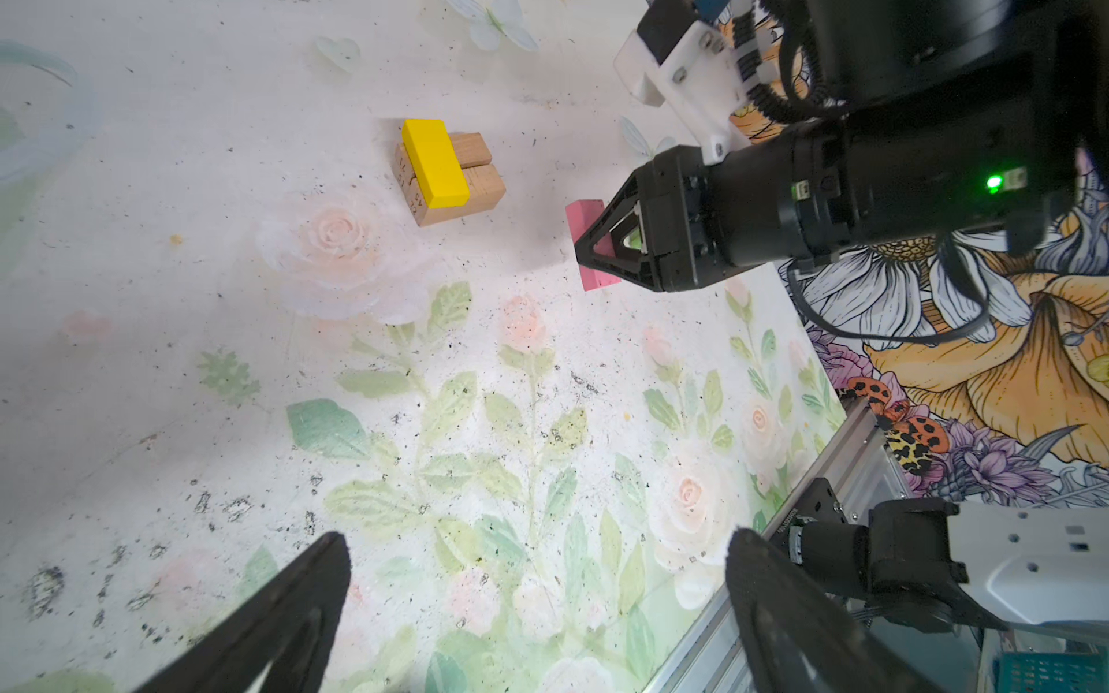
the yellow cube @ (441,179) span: 2.5 in
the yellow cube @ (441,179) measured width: 1.3 in
